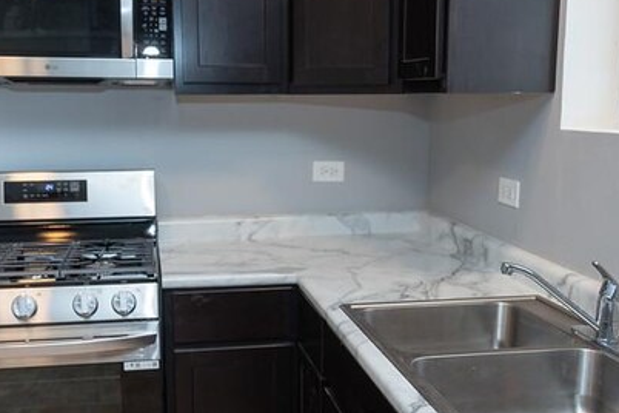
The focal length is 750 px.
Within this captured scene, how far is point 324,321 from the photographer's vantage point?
2.03m

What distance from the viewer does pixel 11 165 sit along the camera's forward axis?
2.70 m

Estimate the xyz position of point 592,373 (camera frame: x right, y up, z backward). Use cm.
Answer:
(61, -36, -165)

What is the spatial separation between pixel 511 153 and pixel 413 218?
2.39 feet

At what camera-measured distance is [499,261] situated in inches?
95.1

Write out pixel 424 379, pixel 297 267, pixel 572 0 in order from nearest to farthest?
pixel 424 379
pixel 572 0
pixel 297 267

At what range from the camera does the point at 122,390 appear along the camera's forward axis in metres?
2.22

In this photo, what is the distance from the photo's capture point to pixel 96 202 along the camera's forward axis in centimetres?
265

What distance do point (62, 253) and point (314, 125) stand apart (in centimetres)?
108

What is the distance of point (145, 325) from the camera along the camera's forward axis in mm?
2191

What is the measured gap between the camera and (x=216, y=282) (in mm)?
2296

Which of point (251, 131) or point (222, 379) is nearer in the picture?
point (222, 379)

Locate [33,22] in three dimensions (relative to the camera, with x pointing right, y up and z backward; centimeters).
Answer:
(-84, 56, -228)

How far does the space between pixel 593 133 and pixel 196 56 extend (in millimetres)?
1227

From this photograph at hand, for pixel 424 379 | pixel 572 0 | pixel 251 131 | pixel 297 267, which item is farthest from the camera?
pixel 251 131

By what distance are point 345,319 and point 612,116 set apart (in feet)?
3.00

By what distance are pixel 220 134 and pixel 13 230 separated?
83cm

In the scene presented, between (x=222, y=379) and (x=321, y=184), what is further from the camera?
(x=321, y=184)

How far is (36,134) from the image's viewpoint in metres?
2.71

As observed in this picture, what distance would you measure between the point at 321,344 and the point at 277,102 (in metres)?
1.14

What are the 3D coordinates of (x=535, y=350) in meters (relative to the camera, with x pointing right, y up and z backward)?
(0.49, -0.31, -1.66)

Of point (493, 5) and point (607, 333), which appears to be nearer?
point (607, 333)

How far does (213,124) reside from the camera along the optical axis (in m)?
2.86
